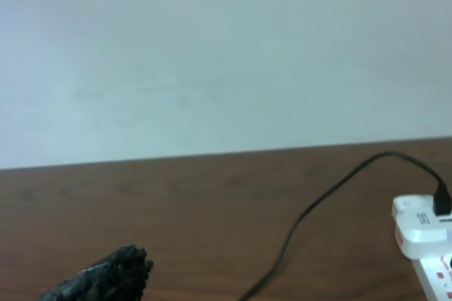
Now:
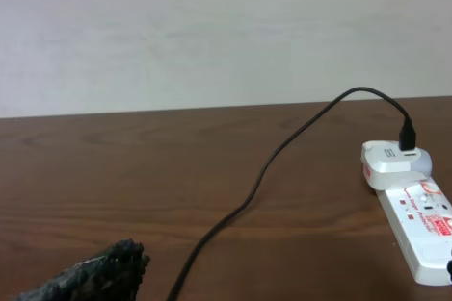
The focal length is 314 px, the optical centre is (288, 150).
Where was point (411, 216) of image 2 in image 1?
[450, 294]
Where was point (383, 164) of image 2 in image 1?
[416, 233]
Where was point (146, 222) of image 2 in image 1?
[173, 289]
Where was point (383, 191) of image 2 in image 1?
[417, 260]
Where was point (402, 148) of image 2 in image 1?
[437, 212]
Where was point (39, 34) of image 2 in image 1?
[79, 91]
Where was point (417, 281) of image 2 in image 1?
out of view
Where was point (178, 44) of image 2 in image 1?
[206, 95]
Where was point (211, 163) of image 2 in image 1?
[238, 218]
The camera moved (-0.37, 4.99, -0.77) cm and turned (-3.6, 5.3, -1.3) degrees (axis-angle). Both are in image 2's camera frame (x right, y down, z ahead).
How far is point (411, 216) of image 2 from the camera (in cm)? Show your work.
Same point in image 1: (450, 294)
Lens distortion: small
With the camera's turn undone = (450, 294) rotated by (3.6, -5.3, 1.3) degrees = (408, 269)
Shift in y = 269 - 216 = 53 px
Pixels from centre = 269 - 150 = 119 px
Depth = (focal length * move down - pixels from centre * move ahead) / shift = (314 * 4.99 - 119 * (-0.77)) / 53 = (1566.86 - (-91.63)) / 53 = 1658.49 / 53 = 31.3 cm
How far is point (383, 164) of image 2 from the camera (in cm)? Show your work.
Same point in image 1: (416, 233)
Lens distortion: small
With the camera's turn undone = (416, 233) rotated by (3.6, -5.3, 1.3) degrees = (380, 212)
Shift in y = 212 - 164 = 48 px
Pixels from centre = 212 - 150 = 62 px
Depth = (focal length * move down - pixels from centre * move ahead) / shift = (314 * 4.99 - 62 * (-0.77)) / 48 = (1566.86 - (-47.74)) / 48 = 1614.6 / 48 = 33.6 cm
